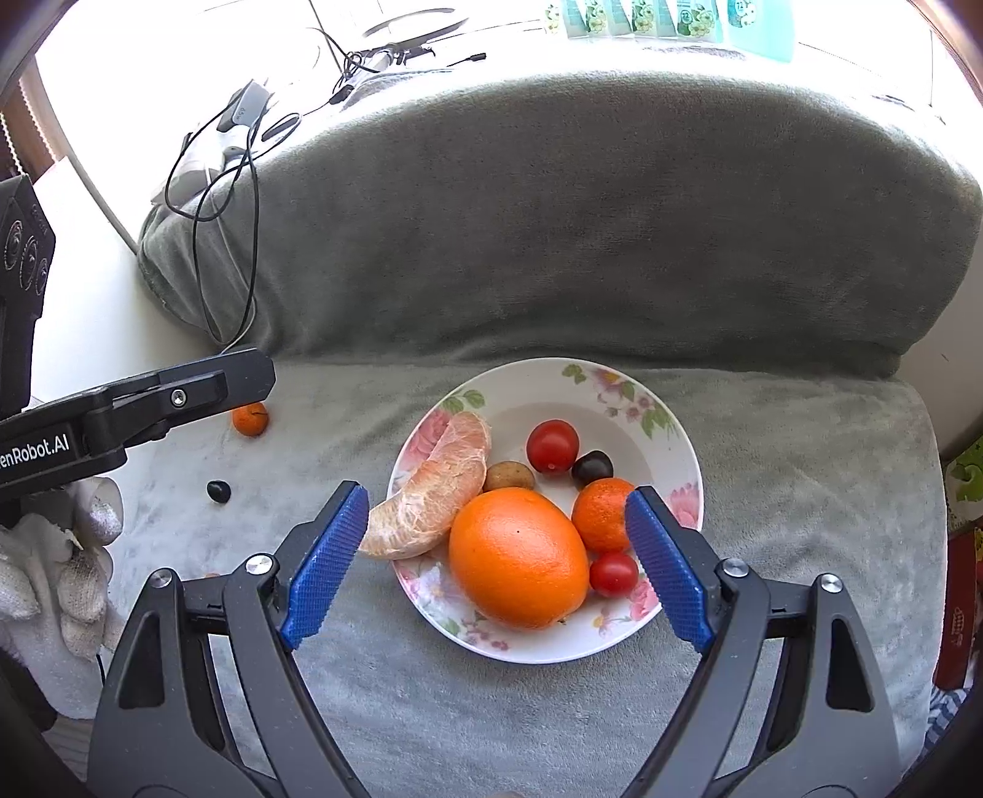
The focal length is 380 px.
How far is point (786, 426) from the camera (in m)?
0.20
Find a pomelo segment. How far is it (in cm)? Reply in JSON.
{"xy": [440, 488], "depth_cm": 19.4}
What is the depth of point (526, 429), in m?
0.24
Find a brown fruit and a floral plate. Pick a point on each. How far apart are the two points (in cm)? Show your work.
Brown fruit: at (509, 476), depth ≈ 20.5 cm
Floral plate: at (627, 406), depth ≈ 21.4 cm
Difference in the image plane ≈ 8.0 cm
Depth difference = 21.4 − 20.5 = 0.9 cm
Total distance = √(difference in the image plane² + depth difference²) = √(8.0² + 0.9²) = 8.1 cm
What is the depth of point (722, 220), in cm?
16.7
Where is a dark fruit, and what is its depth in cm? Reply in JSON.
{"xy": [219, 491], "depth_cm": 27.3}
